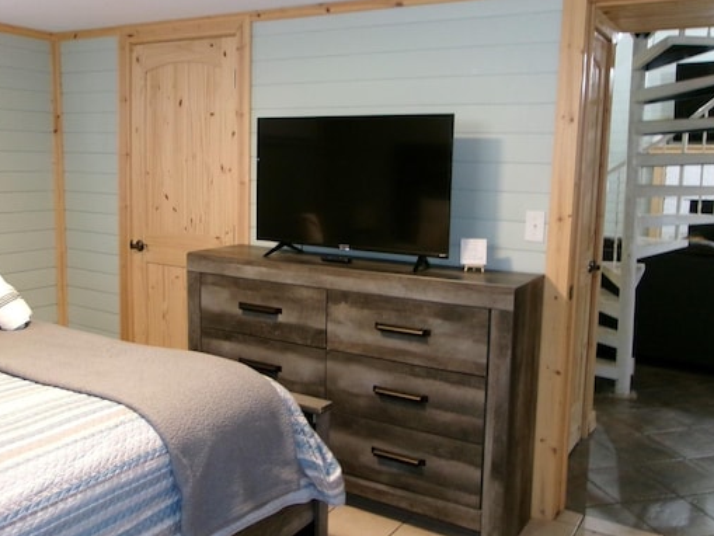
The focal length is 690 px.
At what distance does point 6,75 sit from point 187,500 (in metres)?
3.34

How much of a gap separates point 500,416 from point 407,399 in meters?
0.37

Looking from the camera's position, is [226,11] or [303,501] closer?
[303,501]

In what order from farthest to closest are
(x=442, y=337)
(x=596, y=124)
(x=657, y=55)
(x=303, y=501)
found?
(x=657, y=55) > (x=596, y=124) > (x=442, y=337) > (x=303, y=501)

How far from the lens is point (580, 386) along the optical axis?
3.70 meters

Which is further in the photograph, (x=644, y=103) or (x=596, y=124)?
(x=644, y=103)

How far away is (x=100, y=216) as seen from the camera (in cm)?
426

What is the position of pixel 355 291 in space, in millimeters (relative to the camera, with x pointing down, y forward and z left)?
(94, 2815, 6)

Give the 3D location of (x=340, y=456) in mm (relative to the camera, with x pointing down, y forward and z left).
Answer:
(808, 2969, 73)

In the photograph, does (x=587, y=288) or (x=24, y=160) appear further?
(x=24, y=160)

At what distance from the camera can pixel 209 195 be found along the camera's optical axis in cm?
382

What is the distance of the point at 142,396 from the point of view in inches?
72.2

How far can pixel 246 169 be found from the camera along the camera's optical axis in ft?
11.9

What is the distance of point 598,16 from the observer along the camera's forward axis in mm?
2853

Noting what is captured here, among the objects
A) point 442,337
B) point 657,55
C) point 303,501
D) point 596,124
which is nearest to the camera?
point 303,501

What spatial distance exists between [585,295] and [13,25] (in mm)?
3607

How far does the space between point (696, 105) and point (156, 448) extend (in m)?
7.23

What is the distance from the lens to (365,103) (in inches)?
128

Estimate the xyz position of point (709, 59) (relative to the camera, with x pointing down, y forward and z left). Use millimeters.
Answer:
(-2256, 7403, -3812)

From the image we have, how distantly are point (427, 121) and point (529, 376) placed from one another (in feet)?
3.69

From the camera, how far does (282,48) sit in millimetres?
3469

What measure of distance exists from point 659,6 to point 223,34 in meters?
2.15

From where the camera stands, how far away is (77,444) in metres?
1.60
